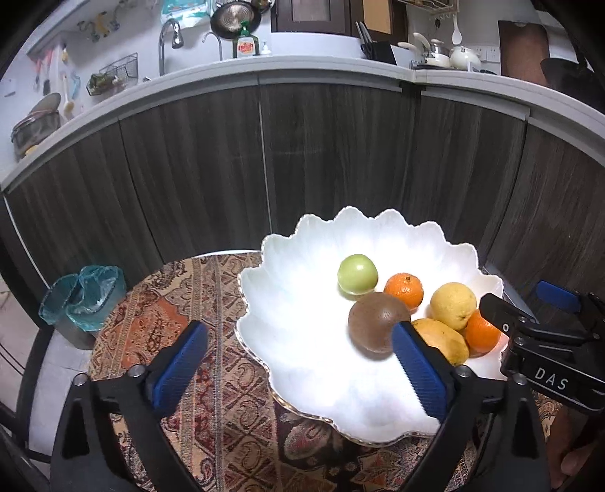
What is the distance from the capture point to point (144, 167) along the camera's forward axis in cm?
51.3

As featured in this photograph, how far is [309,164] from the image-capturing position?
609 millimetres

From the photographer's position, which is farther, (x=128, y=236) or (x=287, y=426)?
(x=128, y=236)

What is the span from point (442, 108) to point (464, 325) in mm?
529

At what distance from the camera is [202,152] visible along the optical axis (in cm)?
53.3

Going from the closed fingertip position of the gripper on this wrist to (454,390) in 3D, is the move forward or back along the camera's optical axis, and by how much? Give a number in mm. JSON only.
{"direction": "back", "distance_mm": 74}

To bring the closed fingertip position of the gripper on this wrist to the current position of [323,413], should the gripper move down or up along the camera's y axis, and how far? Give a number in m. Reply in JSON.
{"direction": "down", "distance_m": 0.073}

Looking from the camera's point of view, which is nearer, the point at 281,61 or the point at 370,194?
the point at 281,61

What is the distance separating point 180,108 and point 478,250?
793 mm

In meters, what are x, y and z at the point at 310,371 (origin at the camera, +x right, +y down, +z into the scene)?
(0.010, 0.103, 0.193)

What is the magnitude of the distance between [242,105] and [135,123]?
30.2 cm

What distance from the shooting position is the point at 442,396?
0.06 m

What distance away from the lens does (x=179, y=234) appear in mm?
668

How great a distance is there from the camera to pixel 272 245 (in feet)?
0.86

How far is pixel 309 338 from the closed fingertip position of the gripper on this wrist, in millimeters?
110

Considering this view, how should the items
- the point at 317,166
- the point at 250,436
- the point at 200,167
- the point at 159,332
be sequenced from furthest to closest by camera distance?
the point at 317,166 → the point at 200,167 → the point at 159,332 → the point at 250,436

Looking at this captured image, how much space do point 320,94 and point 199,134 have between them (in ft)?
1.07

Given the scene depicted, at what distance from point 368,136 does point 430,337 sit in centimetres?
57.7

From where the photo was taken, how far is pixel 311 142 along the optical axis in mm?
569

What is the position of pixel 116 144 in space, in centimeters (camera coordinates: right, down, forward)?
(-51.7, -31.7, 44.3)

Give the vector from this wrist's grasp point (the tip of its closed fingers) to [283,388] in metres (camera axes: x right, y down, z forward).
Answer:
(-0.011, 0.056, 0.012)

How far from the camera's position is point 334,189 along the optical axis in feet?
2.19

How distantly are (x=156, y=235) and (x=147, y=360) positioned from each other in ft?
1.88

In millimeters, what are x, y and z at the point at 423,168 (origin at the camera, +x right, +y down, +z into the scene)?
(354, -252, 565)

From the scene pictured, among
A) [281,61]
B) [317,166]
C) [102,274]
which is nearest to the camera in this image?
[281,61]

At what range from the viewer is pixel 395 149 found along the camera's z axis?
60.9 cm
